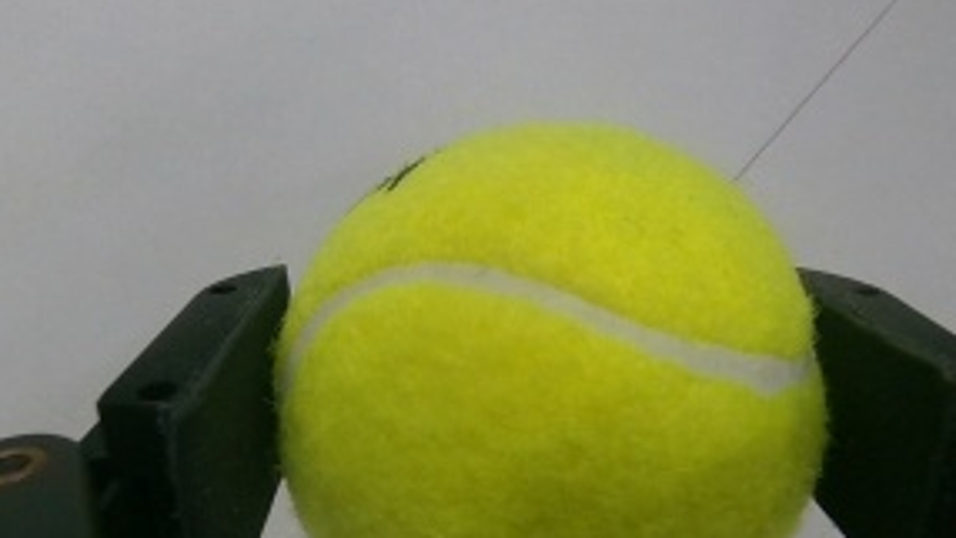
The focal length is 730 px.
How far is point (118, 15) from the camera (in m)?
0.169
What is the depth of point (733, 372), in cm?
7.6
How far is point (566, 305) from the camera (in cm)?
7.4
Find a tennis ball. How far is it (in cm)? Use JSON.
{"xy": [549, 385], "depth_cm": 7.4}
